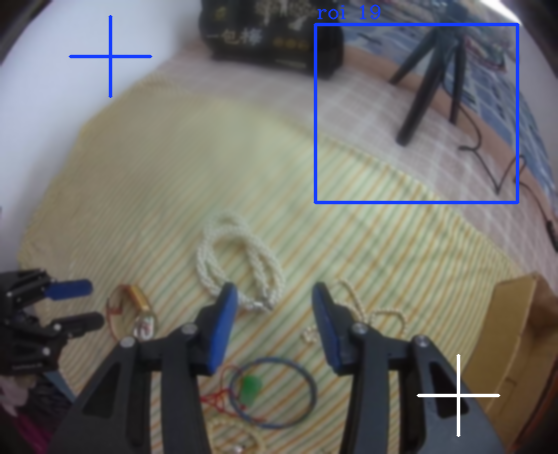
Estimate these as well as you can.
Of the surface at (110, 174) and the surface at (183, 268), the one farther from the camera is the surface at (110, 174).
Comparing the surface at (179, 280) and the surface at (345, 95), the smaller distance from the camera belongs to the surface at (179, 280).
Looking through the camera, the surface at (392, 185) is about 18 centimetres away.
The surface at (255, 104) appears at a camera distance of 22 centimetres.
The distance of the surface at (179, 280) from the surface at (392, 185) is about 21 centimetres.
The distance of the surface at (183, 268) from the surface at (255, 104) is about 20 centimetres.
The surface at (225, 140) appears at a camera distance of 21 centimetres.
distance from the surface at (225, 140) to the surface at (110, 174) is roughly 17 centimetres
